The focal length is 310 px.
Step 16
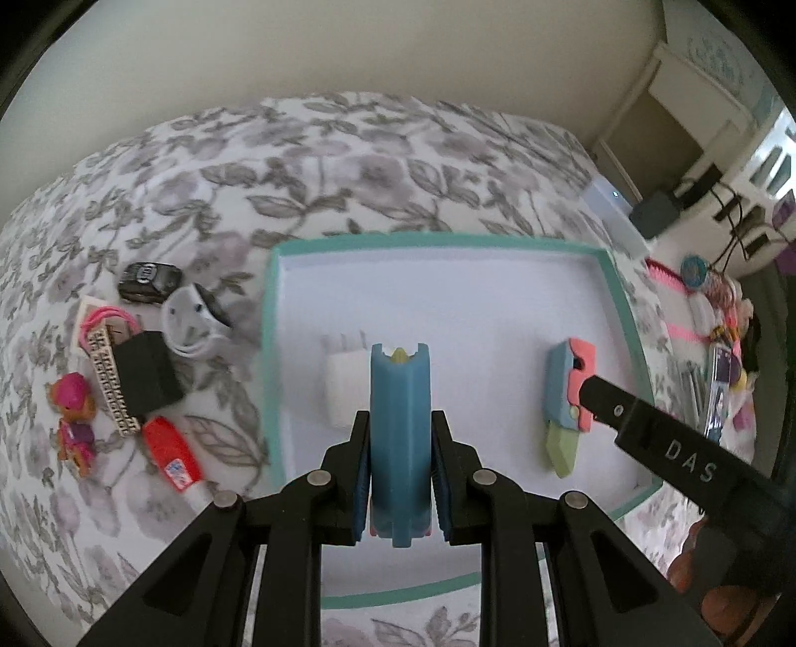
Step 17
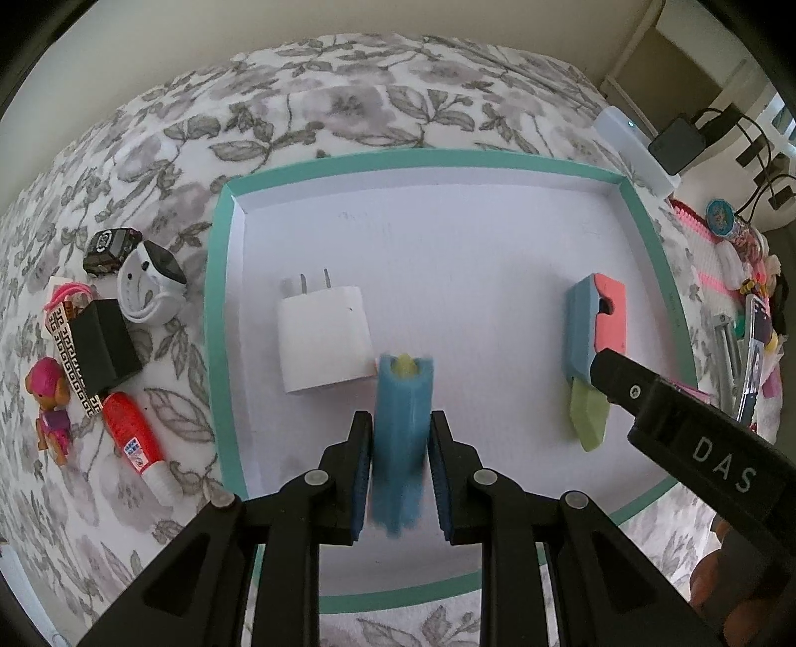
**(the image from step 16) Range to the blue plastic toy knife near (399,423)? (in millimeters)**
88 mm

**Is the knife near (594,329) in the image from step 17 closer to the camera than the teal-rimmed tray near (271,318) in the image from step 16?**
yes

